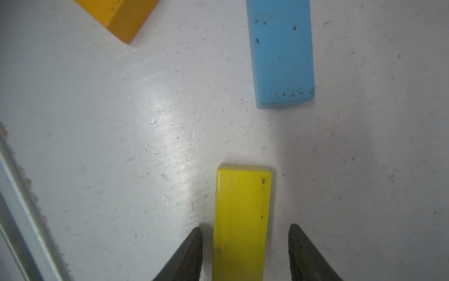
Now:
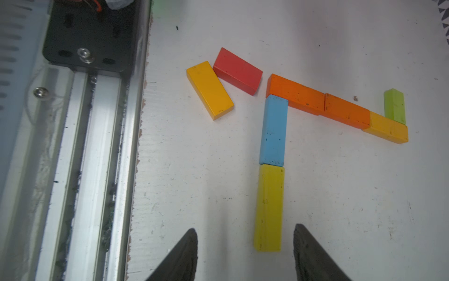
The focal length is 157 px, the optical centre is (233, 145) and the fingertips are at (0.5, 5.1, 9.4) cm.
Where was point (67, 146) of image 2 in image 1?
out of view
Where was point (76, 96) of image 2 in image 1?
out of view
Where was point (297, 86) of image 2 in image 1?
out of view
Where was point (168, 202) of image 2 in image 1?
[111, 230]
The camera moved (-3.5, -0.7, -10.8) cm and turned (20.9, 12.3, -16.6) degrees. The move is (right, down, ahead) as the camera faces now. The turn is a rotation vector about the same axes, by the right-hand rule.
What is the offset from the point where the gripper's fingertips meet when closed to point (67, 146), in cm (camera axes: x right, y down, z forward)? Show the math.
Match in image 1: out of view, so can't triangulate
Estimated depth ~ 14.8 cm
Right of the camera = (x - centre x) * depth / focal length = (67 - 233) * 14.8 / 157 = -15.6 cm
Down from the camera = (y - centre y) * depth / focal length = (146 - 145) * 14.8 / 157 = 0.1 cm
Offset = (right, down, depth) - fingertips = (-15.6, 0.1, 14.8) - (0.5, 5.1, 9.4) = (-16.1, -5.0, 5.4) cm
Between the fingers? no
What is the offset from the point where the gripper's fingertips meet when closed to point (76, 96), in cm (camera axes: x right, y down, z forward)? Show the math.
Match in image 1: out of view, so can't triangulate
Estimated depth ~ 15.8 cm
Right of the camera ~ -15.9 cm
Down from the camera ~ -4.6 cm
Offset = (right, down, depth) - fingertips = (-15.9, -4.6, 15.8) - (0.5, 5.1, 9.4) = (-16.4, -9.7, 6.4) cm
Between the fingers? no
